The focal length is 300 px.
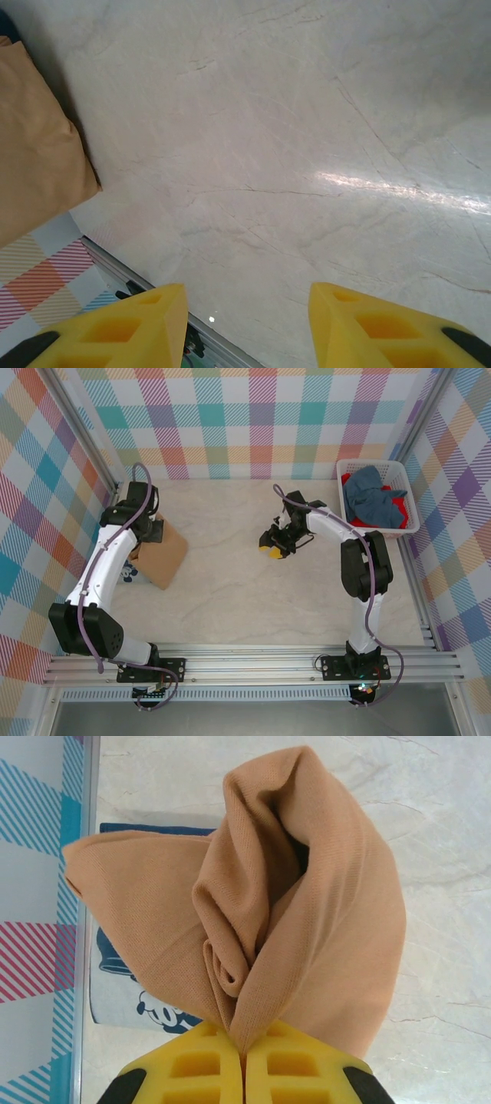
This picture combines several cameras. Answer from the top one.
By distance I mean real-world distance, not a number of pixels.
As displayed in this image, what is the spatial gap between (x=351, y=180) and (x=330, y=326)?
3.42 inches

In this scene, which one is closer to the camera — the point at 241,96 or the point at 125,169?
the point at 241,96

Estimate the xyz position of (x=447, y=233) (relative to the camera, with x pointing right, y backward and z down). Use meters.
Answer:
(0.087, -0.126, 0.020)

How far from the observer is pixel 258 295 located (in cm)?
26.4

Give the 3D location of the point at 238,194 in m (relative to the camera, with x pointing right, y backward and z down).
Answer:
(-0.003, -0.208, 0.006)

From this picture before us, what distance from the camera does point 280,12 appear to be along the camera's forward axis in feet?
0.408

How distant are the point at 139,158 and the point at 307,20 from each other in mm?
205

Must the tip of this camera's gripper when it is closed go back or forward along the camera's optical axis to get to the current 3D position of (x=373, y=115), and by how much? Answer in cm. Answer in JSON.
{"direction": "forward", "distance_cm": 2.9}

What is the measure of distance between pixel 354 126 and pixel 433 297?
3.73 inches

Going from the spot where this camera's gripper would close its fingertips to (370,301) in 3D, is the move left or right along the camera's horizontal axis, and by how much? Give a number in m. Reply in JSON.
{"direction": "right", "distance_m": 0.031}

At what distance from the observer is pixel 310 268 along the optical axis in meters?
0.198

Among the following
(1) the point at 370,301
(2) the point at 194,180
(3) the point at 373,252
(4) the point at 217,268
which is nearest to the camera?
(1) the point at 370,301

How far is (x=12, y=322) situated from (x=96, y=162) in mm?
514

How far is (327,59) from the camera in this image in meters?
0.122

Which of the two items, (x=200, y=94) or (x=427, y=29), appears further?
(x=200, y=94)

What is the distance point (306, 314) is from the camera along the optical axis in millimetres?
230

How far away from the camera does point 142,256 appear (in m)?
0.440

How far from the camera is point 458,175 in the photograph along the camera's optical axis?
112 millimetres

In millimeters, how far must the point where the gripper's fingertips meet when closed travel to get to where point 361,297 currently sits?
34

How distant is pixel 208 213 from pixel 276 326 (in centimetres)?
12.4

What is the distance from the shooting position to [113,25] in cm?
20.2

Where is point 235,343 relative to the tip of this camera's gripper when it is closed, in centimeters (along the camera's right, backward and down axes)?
(-0.9, -27.7, 16.1)

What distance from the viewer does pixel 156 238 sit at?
361 mm

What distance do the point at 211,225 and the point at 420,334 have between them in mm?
204

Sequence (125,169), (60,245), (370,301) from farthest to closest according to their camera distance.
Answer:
(60,245), (125,169), (370,301)

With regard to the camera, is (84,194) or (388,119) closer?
(388,119)

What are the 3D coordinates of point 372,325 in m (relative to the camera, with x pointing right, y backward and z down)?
(0.031, -0.070, 0.033)
